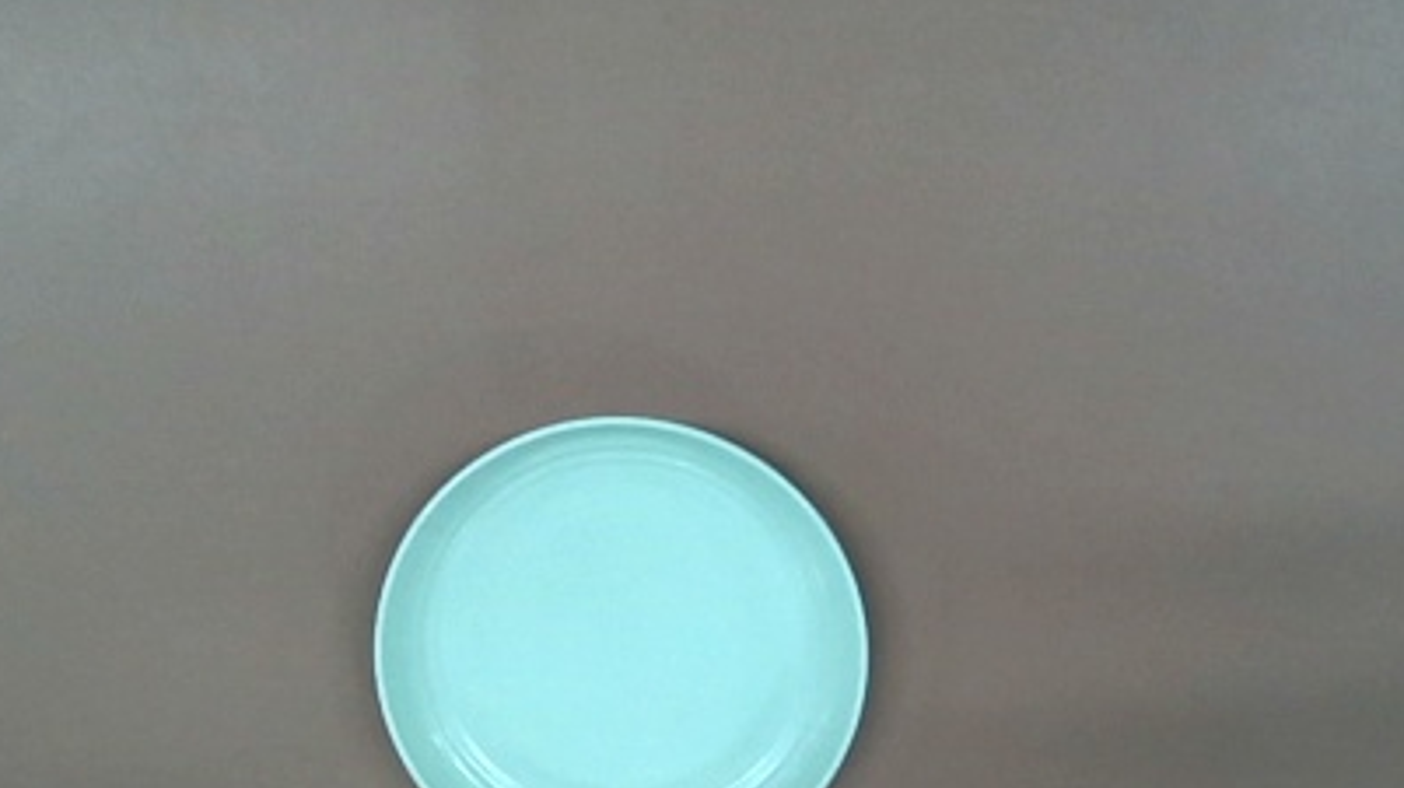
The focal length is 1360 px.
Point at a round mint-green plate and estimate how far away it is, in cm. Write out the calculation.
Position in the image: (621, 621)
Edges: (376, 653), (866, 653)
Size in the image = 866 − 376 = 490 px
Physical size ≈ 19.9 cm
Depth = focal length × physical size / size in the image = 1360 × 19.9 / 490 = 55.2 cm
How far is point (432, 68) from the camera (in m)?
0.521
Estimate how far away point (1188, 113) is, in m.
0.523
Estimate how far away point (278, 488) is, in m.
0.558
